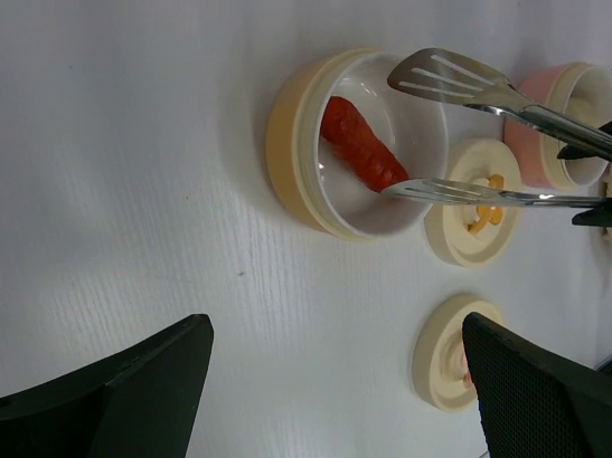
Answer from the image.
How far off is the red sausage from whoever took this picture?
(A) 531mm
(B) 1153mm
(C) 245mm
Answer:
C
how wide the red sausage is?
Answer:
26mm
